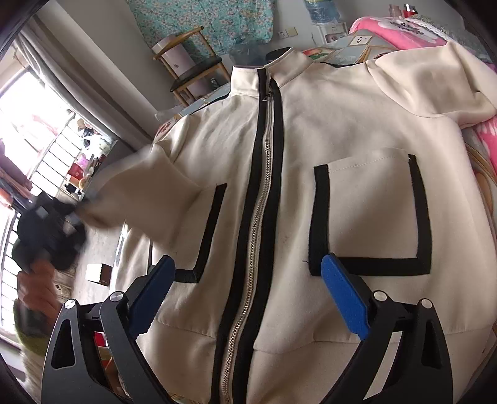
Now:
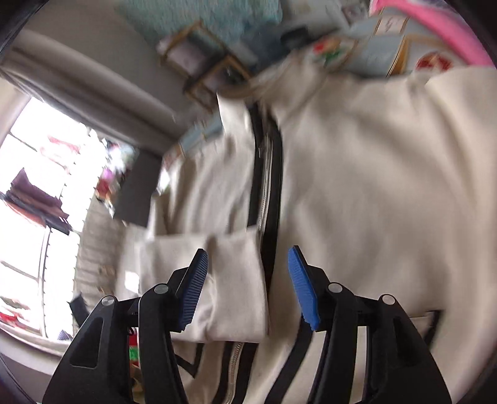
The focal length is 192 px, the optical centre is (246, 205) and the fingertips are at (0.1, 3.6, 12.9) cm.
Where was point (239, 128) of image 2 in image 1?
[247, 86]
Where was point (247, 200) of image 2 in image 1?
[254, 123]
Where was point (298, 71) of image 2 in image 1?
[294, 56]
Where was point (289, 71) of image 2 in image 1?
[288, 55]
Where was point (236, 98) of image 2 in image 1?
[248, 67]
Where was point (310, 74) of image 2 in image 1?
[303, 58]
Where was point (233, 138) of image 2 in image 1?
[239, 96]
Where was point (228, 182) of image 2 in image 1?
[235, 119]
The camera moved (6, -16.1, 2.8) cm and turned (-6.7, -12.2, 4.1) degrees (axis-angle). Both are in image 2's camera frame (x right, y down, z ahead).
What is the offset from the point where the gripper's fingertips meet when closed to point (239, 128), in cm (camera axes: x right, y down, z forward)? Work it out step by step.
Same point in image 1: (247, 86)
Lens distortion: too large to triangulate
Estimated depth ≈ 25.6 cm
Right of the camera ≈ -0.9 cm
Down from the camera ≈ -11.0 cm
From the fingertips = (right, down, depth) − fingertips = (-0.9, -11.0, 25.6) − (0.1, 3.6, 12.9) = (-1.0, -14.6, 12.7) cm
Is that point where the fingertips would close? no
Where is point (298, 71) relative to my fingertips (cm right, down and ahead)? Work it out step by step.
Same point in image 1: (294, 56)
Lens distortion: too large to triangulate
Estimated depth ≈ 19.2 cm
Right of the camera ≈ 6.7 cm
Down from the camera ≈ -17.0 cm
From the fingertips = (right, down, depth) − fingertips = (6.7, -17.0, 19.2) − (0.1, 3.6, 12.9) = (6.6, -20.6, 6.3) cm
Is that point where the fingertips would close? no
